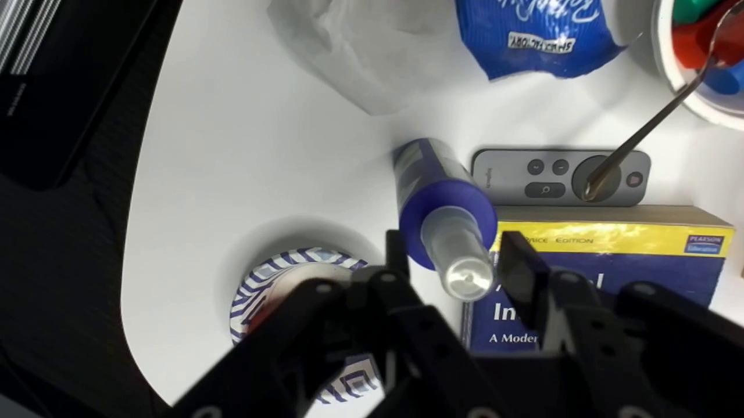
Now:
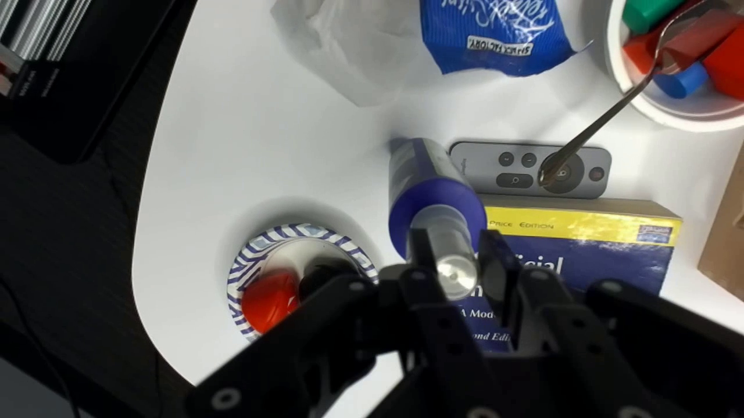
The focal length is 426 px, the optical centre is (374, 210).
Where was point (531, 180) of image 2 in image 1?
[563, 189]
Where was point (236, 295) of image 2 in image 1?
[240, 329]
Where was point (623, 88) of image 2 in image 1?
[675, 86]
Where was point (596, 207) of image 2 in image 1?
[636, 217]
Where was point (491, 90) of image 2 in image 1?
[519, 92]
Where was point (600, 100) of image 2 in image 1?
[639, 98]
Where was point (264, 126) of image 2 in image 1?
[264, 139]
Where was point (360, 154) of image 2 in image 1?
[372, 166]
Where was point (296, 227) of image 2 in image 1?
[306, 252]
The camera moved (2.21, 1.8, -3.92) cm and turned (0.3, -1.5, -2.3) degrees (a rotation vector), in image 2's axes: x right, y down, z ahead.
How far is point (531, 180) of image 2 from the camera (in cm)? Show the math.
Same point in image 1: (563, 189)
Lens distortion: small
With the camera's turn undone = (563, 189) rotated by (-0.3, 1.5, 2.3) degrees = (577, 199)
Disparity in x = 577 - 531 = 46 px
Pixels from centre = 577 - 374 = 203 px
Depth = (focal length * move right - pixels from centre * move ahead) / disparity = (426 * 2.21 - 203 * (-3.92)) / 46 = (941.46 - (-795.76)) / 46 = 1737.22 / 46 = 37.8 cm
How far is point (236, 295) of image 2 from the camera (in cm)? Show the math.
Same point in image 1: (240, 329)
Lens distortion: small
With the camera's turn undone = (240, 329) rotated by (-0.3, 1.5, 2.3) degrees = (247, 325)
Disparity in y = 325 - 295 = 30 px
Pixels from centre = 325 - 210 = 115 px
Depth = (focal length * move down - pixels from centre * move ahead) / disparity = (426 * 1.8 - 115 * (-3.92)) / 30 = (766.8 - (-450.8)) / 30 = 1217.6 / 30 = 40.6 cm
